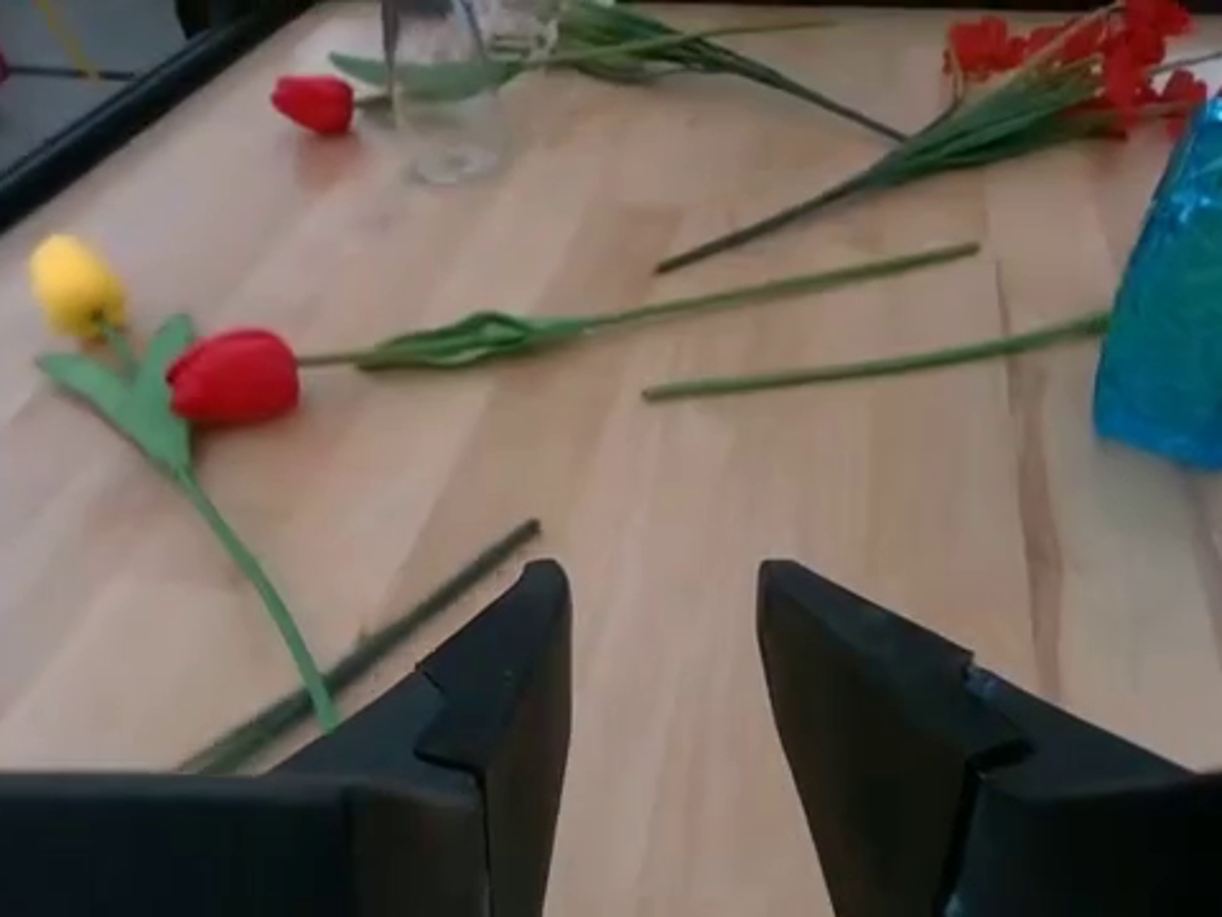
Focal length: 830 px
[request] Give your best guess for how wide the red tulip at <235, 378> is.
[reply] 1.8 inches
[request] What is the longest measurement of the yellow tulip at <77, 284>?
[reply] 1.9 inches
